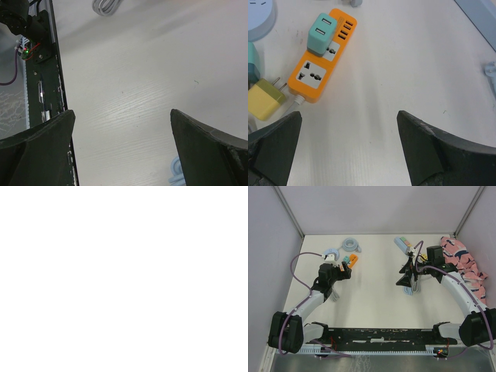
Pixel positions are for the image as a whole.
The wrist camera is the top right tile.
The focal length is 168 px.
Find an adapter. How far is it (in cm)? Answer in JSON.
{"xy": [320, 34], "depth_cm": 20.9}
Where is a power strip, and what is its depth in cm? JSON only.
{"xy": [320, 68], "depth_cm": 24.6}
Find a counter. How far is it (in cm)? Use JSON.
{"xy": [401, 69], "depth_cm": 32.2}
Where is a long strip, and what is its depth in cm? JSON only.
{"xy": [486, 23], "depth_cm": 39.4}
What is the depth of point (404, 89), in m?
0.312
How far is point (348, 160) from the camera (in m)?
0.253
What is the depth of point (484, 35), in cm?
40.9
